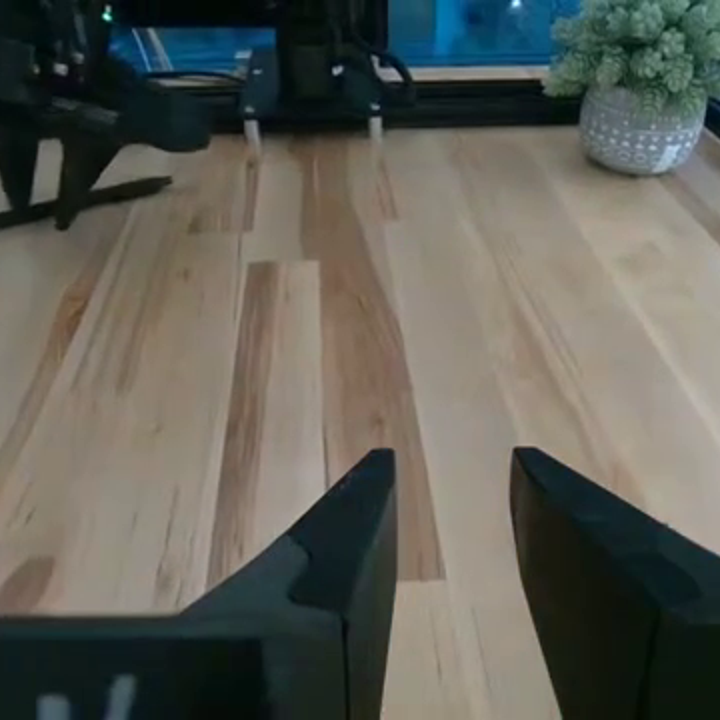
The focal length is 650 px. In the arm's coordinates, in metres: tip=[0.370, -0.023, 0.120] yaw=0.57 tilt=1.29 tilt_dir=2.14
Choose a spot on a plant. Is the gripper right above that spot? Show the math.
Plant: at (665, 49)
Where the gripper would land: below the picture
Error right in the picture ≈ 0.164 m
Error up in the picture ≈ 0.390 m
Picture right, in the arm's axes = (cos(yaw), sin(yaw)) = (cos(0.57), sin(0.57)) = (0.842, 0.540)
Picture up, in the arm's axes = (-sin(yaw), cos(yaw)) = (-0.540, 0.842)
Move = error right * picture right + error up * picture up = 0.164 * (0.842, 0.540) + 0.390 * (-0.540, 0.842) = (-0.073, 0.417) m
Target = tip + move = (0.370, -0.023) + (-0.073, 0.417) = (0.297, 0.394) m
Distance to move = sqrt((-0.073)^2 + 0.417^2) = 0.423 m
Lined up (within 0.02 m)? 0.423 >= 0.02, so no
